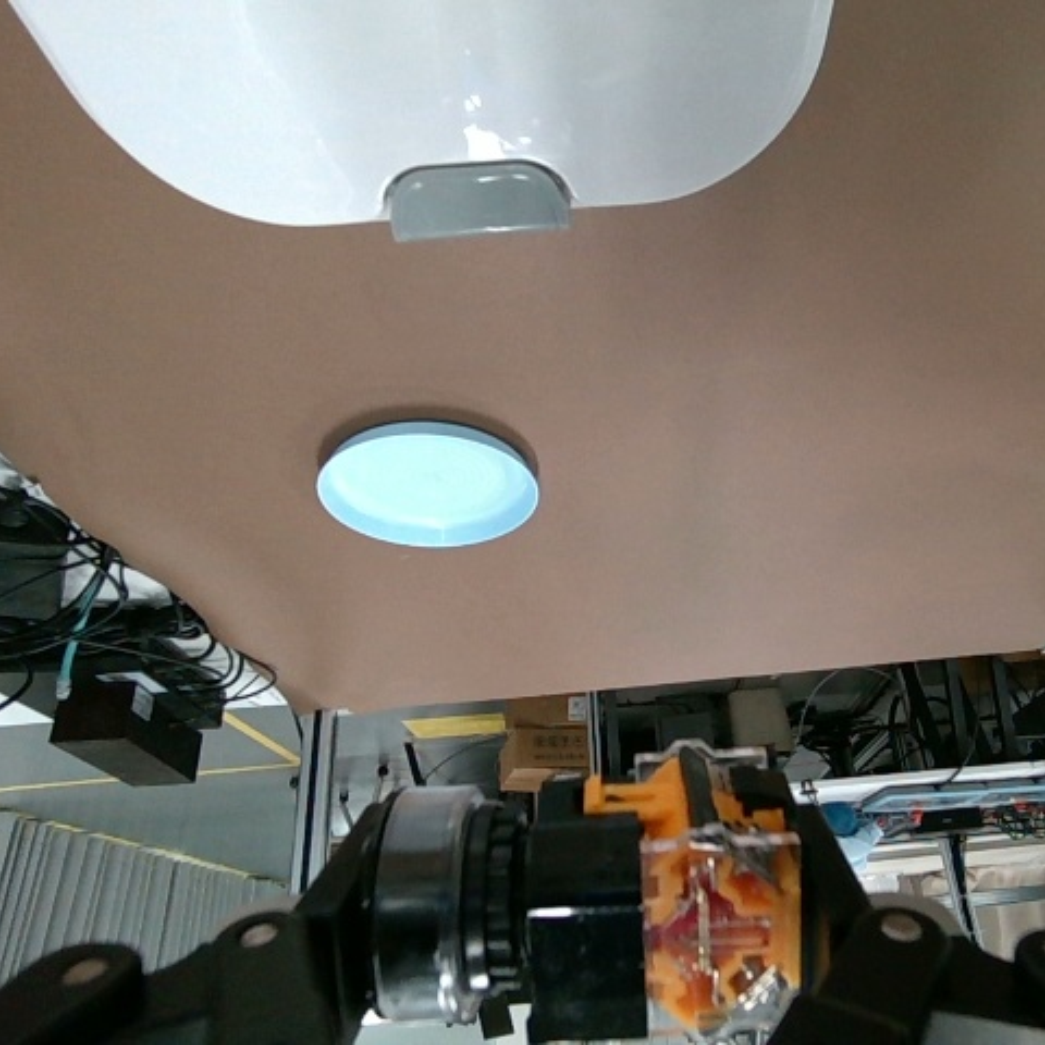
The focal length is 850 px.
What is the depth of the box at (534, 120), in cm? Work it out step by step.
Physical size ~ 22.1 cm
Edge pixels: (94, 120), (789, 120)
Size in pixels = 789 - 94 = 695 px
Depth = focal length * physical size / size in pixels = 850 * 22.1 / 695 = 27.0 cm
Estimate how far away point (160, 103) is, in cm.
25.6
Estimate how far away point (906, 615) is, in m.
1.107
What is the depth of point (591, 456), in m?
0.721
